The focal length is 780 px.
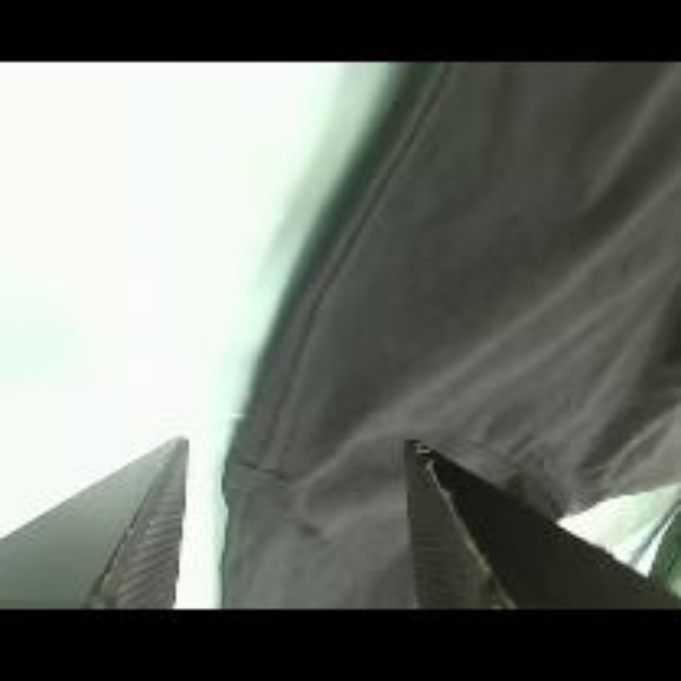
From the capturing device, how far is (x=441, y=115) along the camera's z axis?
19.7cm

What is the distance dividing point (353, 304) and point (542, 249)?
88 mm

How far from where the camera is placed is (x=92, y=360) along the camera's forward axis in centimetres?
16.2

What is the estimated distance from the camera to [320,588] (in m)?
0.315

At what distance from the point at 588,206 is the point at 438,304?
0.242 ft

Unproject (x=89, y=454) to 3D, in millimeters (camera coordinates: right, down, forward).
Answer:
(-58, 26, 178)

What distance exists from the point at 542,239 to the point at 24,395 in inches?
7.10

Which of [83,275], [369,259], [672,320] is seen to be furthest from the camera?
[672,320]

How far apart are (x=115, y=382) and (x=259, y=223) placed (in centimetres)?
4.7

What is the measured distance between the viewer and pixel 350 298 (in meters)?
0.215

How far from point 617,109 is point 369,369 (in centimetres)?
11.7

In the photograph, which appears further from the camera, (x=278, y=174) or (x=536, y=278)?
(x=536, y=278)

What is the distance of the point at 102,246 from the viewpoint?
0.148m

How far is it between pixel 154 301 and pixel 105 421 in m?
0.032

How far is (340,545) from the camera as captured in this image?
297mm

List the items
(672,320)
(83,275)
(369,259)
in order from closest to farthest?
(83,275), (369,259), (672,320)

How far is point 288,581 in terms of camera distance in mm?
291

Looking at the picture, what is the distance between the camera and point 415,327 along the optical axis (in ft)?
0.801

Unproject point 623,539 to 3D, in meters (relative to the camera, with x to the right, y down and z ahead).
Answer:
(0.235, 0.165, 0.658)

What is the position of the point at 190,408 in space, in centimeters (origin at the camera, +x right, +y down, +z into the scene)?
(-3.7, 1.7, 19.3)

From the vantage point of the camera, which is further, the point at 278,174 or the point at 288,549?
the point at 288,549

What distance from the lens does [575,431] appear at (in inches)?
15.88

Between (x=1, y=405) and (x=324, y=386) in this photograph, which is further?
(x=324, y=386)
